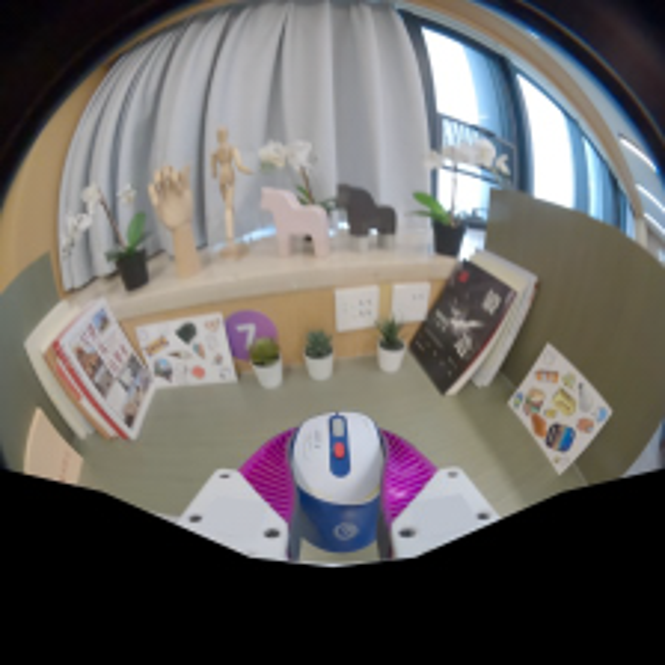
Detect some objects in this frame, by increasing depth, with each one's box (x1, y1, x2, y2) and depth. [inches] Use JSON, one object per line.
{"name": "white orchid plant", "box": [413, 137, 511, 226], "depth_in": 13.6}
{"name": "wooden hand model", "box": [148, 166, 202, 279], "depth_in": 14.9}
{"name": "wooden mannequin", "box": [211, 128, 252, 255], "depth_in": 17.7}
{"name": "black book", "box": [410, 261, 517, 395], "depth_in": 18.4}
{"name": "sticker sheet", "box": [137, 315, 238, 389], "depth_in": 18.6}
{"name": "small potted plant", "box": [249, 338, 282, 389], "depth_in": 18.8}
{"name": "white orchid plant", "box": [258, 140, 335, 214], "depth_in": 18.8}
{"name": "pink horse figurine", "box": [261, 187, 330, 258], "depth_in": 19.1}
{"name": "purple round sign", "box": [226, 312, 276, 359], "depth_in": 19.3}
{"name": "small potted plant", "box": [306, 330, 332, 380], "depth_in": 19.5}
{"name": "small potted plant", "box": [377, 318, 407, 374], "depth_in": 20.0}
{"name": "black horse figurine", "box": [335, 184, 398, 246], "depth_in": 20.0}
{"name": "small potted plant", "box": [413, 193, 466, 255], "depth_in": 20.1}
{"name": "white power outlet", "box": [335, 285, 380, 332], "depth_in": 20.2}
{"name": "white power outlet", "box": [392, 282, 430, 324], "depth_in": 21.0}

